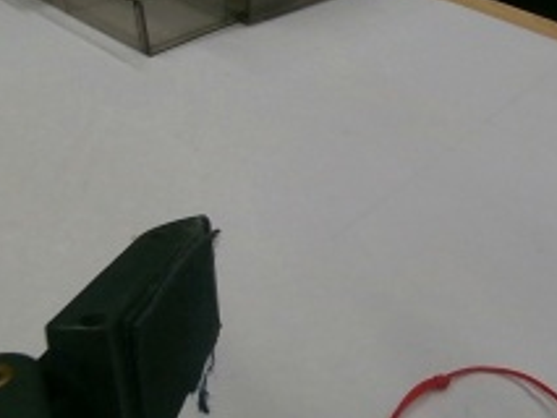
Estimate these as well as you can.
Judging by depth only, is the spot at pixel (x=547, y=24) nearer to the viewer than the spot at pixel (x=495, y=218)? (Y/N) N
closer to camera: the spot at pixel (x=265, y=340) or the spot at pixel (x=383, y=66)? the spot at pixel (x=265, y=340)
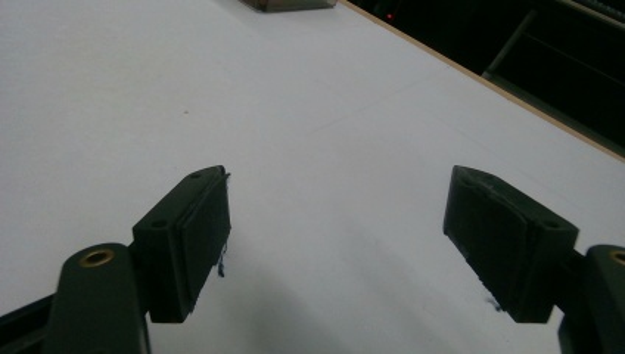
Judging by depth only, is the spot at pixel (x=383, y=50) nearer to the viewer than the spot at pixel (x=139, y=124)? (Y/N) N
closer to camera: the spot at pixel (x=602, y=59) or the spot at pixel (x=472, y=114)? the spot at pixel (x=472, y=114)
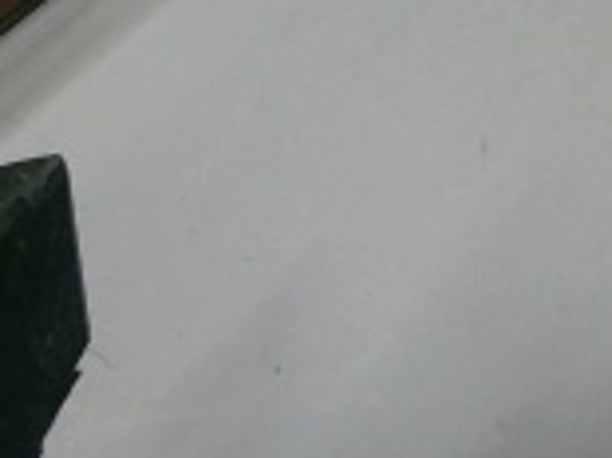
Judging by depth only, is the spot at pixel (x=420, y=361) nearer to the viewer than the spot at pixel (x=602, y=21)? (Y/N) Y
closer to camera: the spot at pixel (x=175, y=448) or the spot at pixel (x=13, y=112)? the spot at pixel (x=175, y=448)
